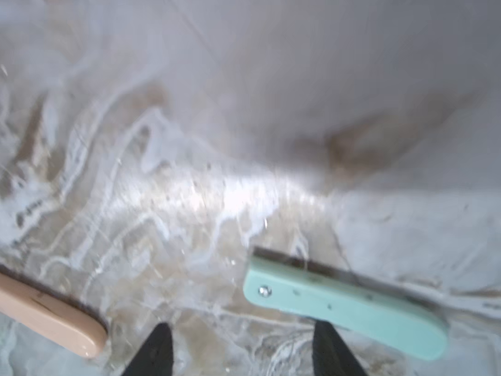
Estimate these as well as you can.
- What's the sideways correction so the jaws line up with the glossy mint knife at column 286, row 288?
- Right: 1.8 centimeters.
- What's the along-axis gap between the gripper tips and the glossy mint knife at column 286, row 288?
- 4.1 centimeters.
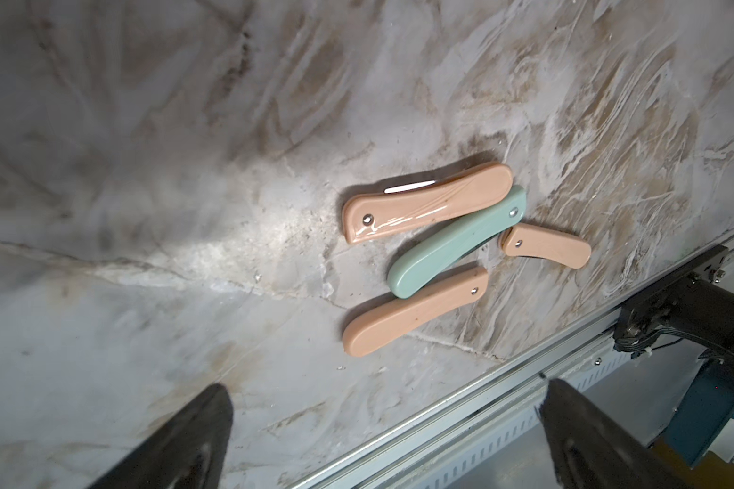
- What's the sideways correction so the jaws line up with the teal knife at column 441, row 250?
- Right: 3.0 centimeters.
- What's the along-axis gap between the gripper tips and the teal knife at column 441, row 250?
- 8.8 centimeters.
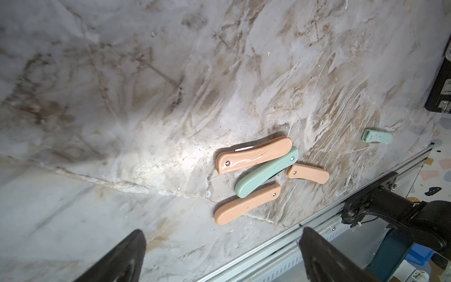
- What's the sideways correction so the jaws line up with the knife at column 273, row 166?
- Right: 6.3 centimeters.
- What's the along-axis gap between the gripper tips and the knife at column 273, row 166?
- 10.3 centimeters.
